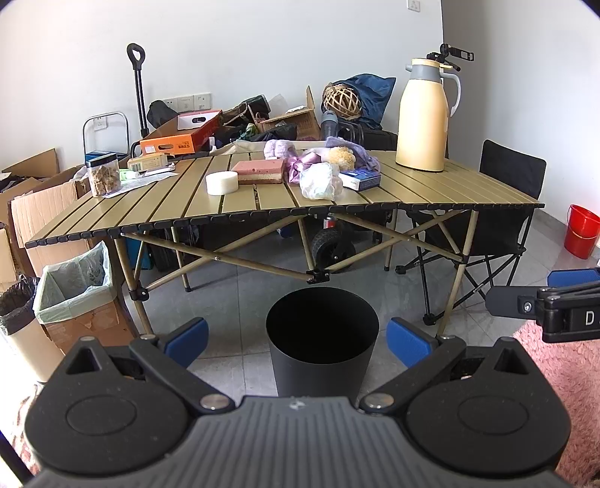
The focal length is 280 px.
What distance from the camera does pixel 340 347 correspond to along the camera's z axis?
25.93 inches

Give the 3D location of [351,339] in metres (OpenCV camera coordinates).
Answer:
(0.124, 0.206, 0.620)

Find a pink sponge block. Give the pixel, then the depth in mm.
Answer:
(261,172), 523 mm

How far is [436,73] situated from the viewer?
0.56 metres

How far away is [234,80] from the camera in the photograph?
47.10 inches

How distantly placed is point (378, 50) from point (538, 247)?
61.32 inches

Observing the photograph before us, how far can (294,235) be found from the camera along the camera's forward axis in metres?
1.43

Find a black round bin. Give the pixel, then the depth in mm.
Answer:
(321, 342), 670 mm

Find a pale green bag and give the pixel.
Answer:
[75, 285]

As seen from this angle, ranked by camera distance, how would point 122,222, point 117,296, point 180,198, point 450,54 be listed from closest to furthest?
point 122,222, point 180,198, point 117,296, point 450,54

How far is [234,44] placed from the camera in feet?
3.61

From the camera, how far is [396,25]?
1.15m

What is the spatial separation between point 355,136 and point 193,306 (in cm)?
83.8

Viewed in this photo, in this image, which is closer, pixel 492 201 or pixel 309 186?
pixel 309 186

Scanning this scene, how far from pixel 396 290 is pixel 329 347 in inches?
18.44

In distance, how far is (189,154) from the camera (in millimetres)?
877

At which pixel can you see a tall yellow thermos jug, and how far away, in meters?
[424, 116], 0.608 meters

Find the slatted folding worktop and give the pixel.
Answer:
[431, 192]

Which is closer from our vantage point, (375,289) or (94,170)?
(94,170)

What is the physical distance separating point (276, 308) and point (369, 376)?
356 millimetres

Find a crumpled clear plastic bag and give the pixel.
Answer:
(319,181)

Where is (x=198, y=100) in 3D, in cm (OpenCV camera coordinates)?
(-50.6, -76.3, 121.4)

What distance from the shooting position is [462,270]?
655 mm
